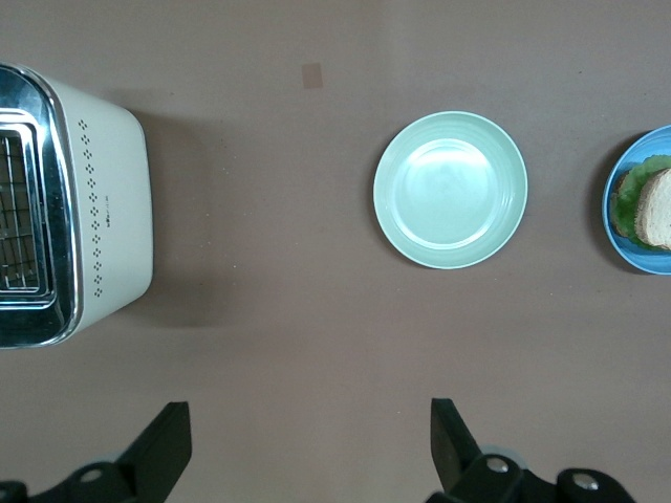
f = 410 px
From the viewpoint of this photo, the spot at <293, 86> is 51 cm away.
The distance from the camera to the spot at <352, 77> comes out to 51 cm.
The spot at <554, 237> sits 55 cm from the camera.
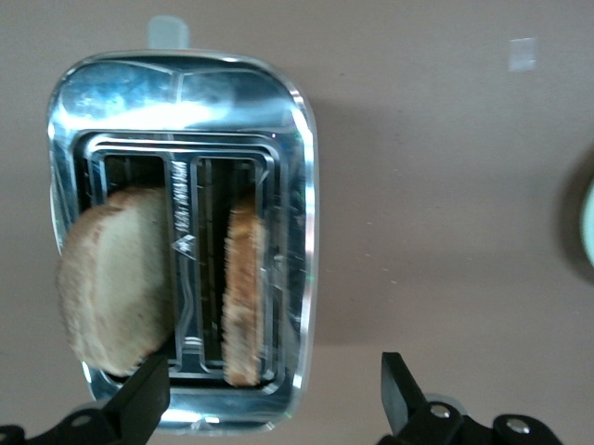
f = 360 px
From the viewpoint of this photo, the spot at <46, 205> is 40 cm away.
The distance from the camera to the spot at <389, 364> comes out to 14 cm.
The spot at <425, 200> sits 39 cm from the camera.
